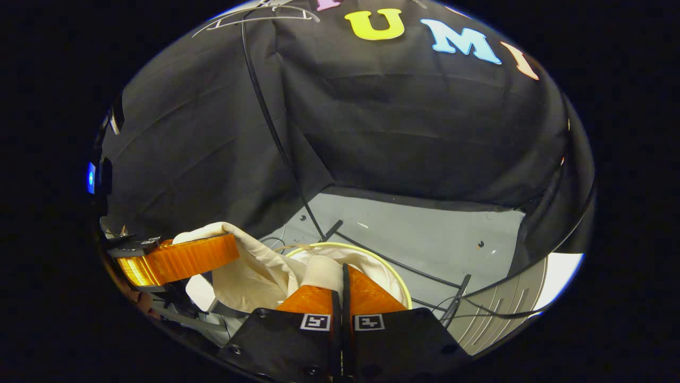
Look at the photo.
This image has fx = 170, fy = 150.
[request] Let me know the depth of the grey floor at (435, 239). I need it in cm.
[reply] 86.5 cm from the camera.
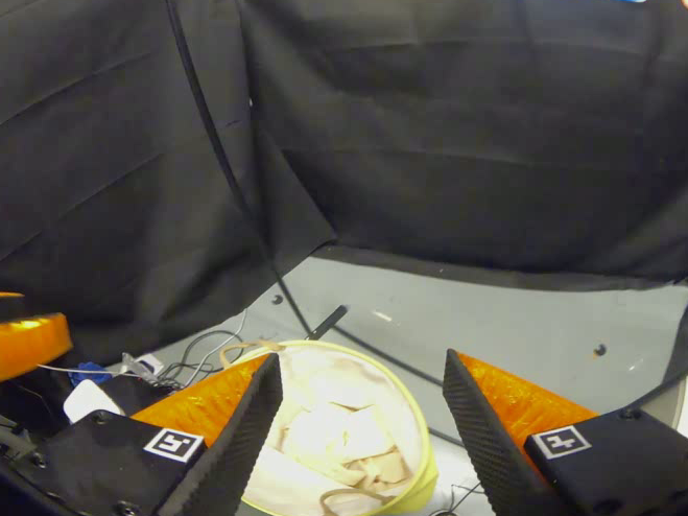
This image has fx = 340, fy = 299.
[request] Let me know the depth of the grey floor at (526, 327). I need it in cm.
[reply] 98.9 cm from the camera.
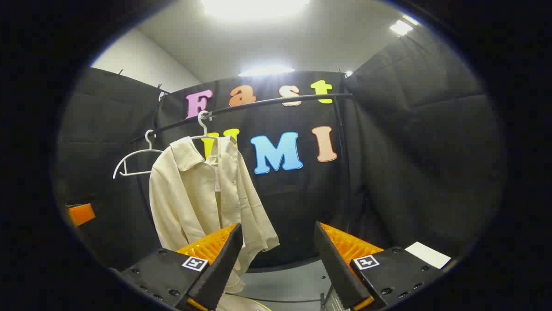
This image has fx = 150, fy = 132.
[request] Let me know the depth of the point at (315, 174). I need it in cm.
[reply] 105.8 cm from the camera.
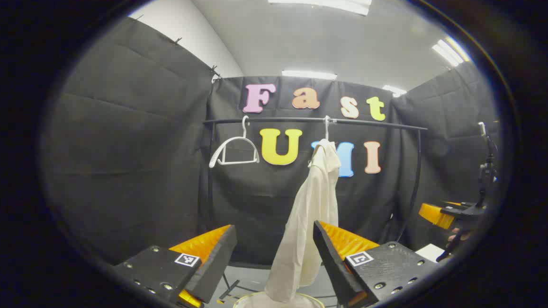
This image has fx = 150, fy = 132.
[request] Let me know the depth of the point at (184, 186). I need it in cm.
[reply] 96.7 cm from the camera.
